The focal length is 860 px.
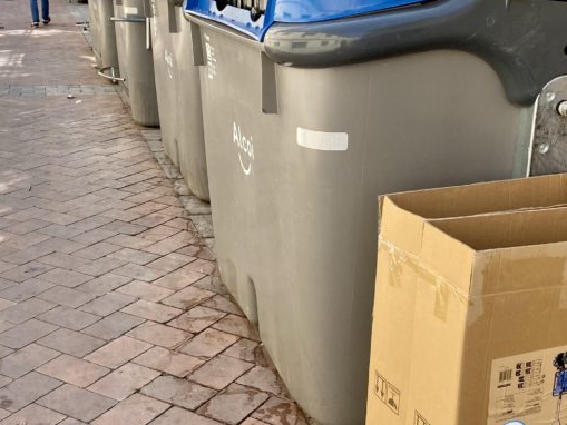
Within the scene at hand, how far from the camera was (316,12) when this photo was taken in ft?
7.68

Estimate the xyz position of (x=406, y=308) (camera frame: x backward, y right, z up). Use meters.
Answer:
(-2.20, 0.31, -0.24)

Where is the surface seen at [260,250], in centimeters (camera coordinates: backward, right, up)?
(-317, -9, -14)

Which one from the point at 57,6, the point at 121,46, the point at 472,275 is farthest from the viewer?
the point at 57,6

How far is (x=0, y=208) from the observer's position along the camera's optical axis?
206 inches

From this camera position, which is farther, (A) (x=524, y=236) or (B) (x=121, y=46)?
(B) (x=121, y=46)

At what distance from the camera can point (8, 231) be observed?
4.82 metres

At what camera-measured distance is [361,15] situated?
2.31 metres

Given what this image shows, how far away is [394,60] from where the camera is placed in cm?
238

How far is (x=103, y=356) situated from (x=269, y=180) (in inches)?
43.3

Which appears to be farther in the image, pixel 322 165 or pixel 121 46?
pixel 121 46

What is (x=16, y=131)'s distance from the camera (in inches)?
285

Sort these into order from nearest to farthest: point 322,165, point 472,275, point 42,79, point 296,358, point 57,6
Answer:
point 472,275 < point 322,165 < point 296,358 < point 42,79 < point 57,6

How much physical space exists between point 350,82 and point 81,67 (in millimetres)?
9019

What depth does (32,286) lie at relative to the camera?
13.3 ft

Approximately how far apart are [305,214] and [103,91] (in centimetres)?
704

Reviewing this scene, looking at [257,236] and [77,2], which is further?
[77,2]

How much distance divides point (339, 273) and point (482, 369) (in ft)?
2.12

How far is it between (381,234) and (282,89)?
1.85ft

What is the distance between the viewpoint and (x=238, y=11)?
3.08 meters

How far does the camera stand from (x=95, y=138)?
709cm

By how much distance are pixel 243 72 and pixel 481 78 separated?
88 cm

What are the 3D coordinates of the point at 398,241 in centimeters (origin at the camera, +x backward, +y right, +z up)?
(-220, 29, -7)
